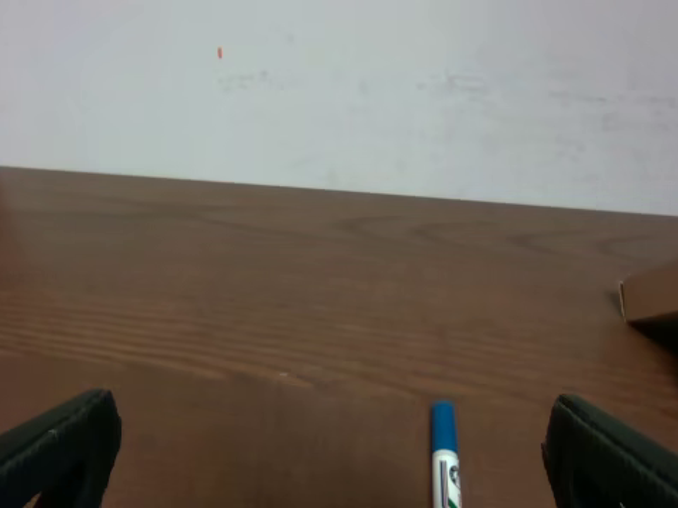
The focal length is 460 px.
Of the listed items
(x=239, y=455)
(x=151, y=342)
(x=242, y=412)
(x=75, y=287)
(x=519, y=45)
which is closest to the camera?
(x=239, y=455)

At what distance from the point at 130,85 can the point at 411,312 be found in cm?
46.3

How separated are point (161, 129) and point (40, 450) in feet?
1.979

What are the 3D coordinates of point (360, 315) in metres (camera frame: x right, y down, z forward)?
(0.019, 0.053, 0.399)

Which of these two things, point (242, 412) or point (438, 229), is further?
point (438, 229)

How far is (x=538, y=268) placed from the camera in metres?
0.477

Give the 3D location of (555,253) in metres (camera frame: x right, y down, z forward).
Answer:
(0.236, -0.001, 0.504)

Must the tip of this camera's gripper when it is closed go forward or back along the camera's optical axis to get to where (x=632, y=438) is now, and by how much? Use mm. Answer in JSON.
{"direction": "back", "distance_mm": 21}

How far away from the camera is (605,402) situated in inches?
12.82

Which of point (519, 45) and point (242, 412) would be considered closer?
point (242, 412)

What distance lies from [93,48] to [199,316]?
404mm

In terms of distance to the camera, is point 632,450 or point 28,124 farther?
point 28,124

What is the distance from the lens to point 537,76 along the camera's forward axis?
1.747ft

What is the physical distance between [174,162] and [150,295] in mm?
281

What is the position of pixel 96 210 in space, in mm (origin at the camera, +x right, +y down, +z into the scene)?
(-295, -52, 549)

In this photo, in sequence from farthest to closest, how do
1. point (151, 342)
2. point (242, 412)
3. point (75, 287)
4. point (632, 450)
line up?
point (75, 287) > point (151, 342) > point (242, 412) > point (632, 450)

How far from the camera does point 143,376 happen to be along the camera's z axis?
326 millimetres

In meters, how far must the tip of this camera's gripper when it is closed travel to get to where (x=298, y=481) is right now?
0.194

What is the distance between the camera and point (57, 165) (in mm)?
653

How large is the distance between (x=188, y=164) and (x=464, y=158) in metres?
0.370

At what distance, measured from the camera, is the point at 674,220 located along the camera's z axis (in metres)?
0.593

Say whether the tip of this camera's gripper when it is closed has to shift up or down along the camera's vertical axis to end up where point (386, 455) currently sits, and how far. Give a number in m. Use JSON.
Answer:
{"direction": "down", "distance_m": 0.089}

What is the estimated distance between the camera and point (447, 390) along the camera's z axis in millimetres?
330

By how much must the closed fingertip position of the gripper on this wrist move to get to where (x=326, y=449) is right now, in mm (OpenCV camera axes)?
(-4, 87, 186)

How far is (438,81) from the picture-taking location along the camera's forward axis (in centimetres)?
54.5

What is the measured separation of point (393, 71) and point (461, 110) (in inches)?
3.75

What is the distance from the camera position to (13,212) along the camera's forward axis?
54.1 centimetres
